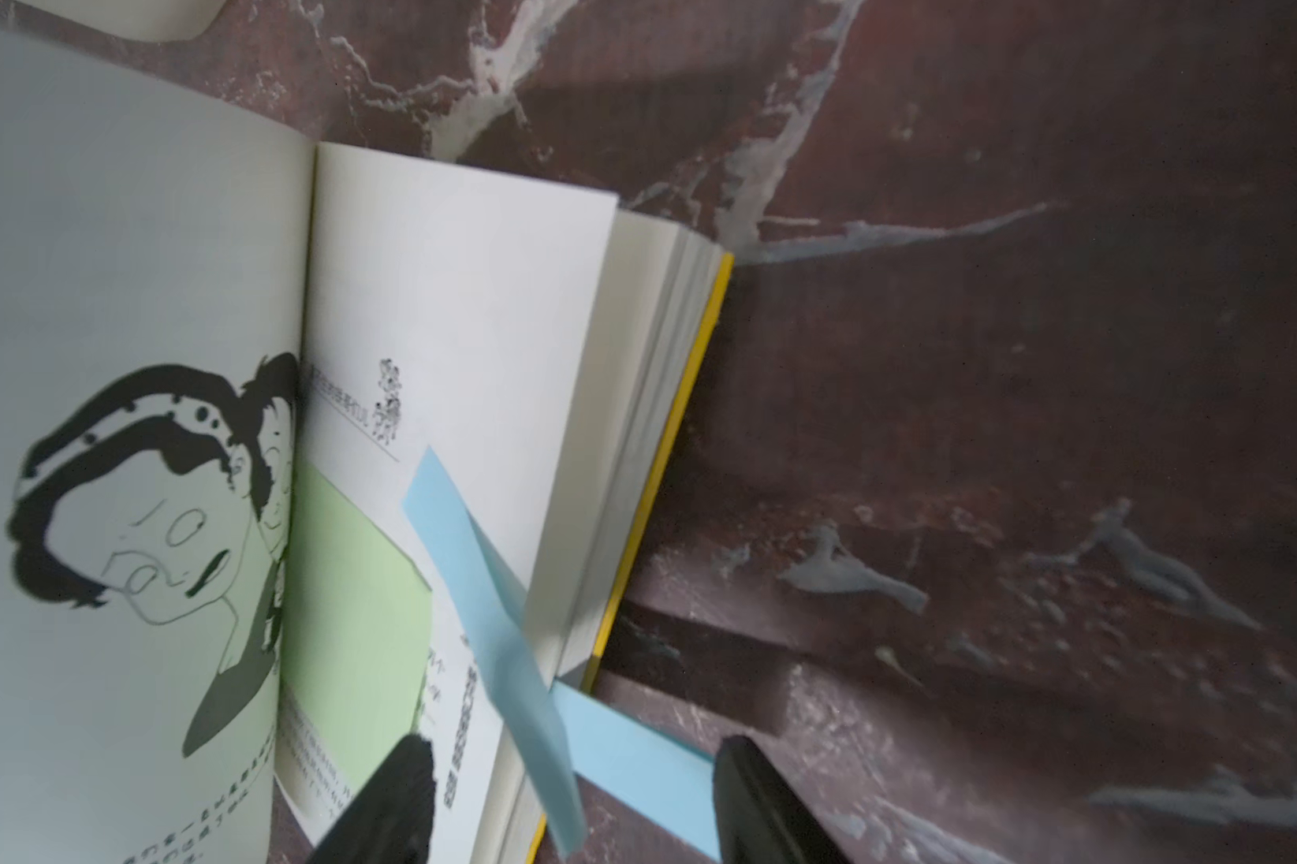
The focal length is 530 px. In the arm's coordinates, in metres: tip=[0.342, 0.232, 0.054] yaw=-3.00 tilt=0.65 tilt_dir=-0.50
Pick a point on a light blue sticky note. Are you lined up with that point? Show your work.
Light blue sticky note: pixel (434, 508)
Spot straight below the gripper: (661, 668)
Error right in the picture ≈ -0.042 m
Error up in the picture ≈ 0.037 m
Picture right, in the arm's axes = (cos(yaw), sin(yaw)) = (cos(-3.00), sin(-3.00)) = (-0.990, -0.141)
Picture up, in the arm's axes = (-sin(yaw), cos(yaw)) = (0.141, -0.990)
Move = error right · picture right + error up · picture up = -0.042 · (-0.990, -0.141) + 0.037 · (0.141, -0.990) = (0.047, -0.031) m
Goal = tip + move = (0.342, 0.232) + (0.047, -0.031) = (0.389, 0.201) m
Distance to move = √(0.047² + (-0.031)²) = 0.056 m
Lined up (within 0.02 m)? 0.056 ≥ 0.02, so no
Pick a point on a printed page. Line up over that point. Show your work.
Printed page: pixel (72, 215)
Spot straight below the gripper: (661, 668)
Error right in the picture ≈ -0.078 m
Error up in the picture ≈ 0.090 m
Picture right, in the arm's axes = (cos(yaw), sin(yaw)) = (cos(-3.00), sin(-3.00)) = (-0.990, -0.141)
Picture up, in the arm's axes = (-sin(yaw), cos(yaw)) = (0.141, -0.990)
Move = error right · picture right + error up · picture up = -0.078 · (-0.990, -0.141) + 0.090 · (0.141, -0.990) = (0.090, -0.078) m
Goal = tip + move = (0.342, 0.232) + (0.090, -0.078) = (0.432, 0.154) m
Distance to move = √(0.090² + (-0.078)²) = 0.119 m
Lined up to begin with (within 0.02 m)? 0.119 ≥ 0.02, so no
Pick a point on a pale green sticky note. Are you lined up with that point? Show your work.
Pale green sticky note: pixel (355, 596)
Spot straight below the gripper: (661, 668)
Error right in the picture ≈ -0.079 m
Error up in the picture ≈ 0.009 m
Picture right, in the arm's axes = (cos(yaw), sin(yaw)) = (cos(-3.00), sin(-3.00)) = (-0.990, -0.141)
Picture up, in the arm's axes = (-sin(yaw), cos(yaw)) = (0.141, -0.990)
Move = error right · picture right + error up · picture up = -0.079 · (-0.990, -0.141) + 0.009 · (0.141, -0.990) = (0.079, 0.002) m
Goal = tip + move = (0.342, 0.232) + (0.079, 0.002) = (0.421, 0.234) m
Distance to move = √(0.079² + 0.002²) = 0.079 m
Lined up (within 0.02 m)? 0.079 ≥ 0.02, so no
